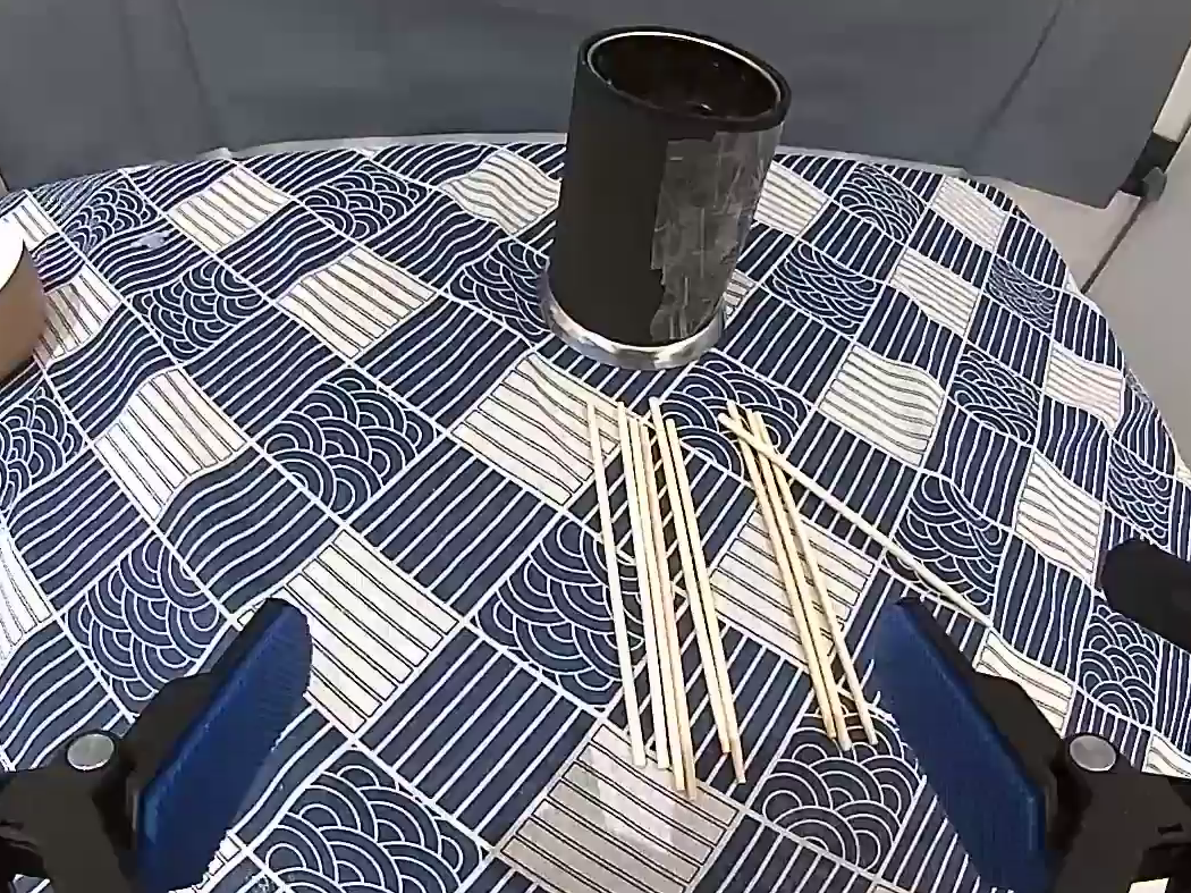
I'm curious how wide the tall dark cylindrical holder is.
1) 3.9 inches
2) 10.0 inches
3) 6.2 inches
1
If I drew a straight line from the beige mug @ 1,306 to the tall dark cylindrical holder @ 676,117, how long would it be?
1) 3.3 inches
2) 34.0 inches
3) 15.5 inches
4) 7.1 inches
3
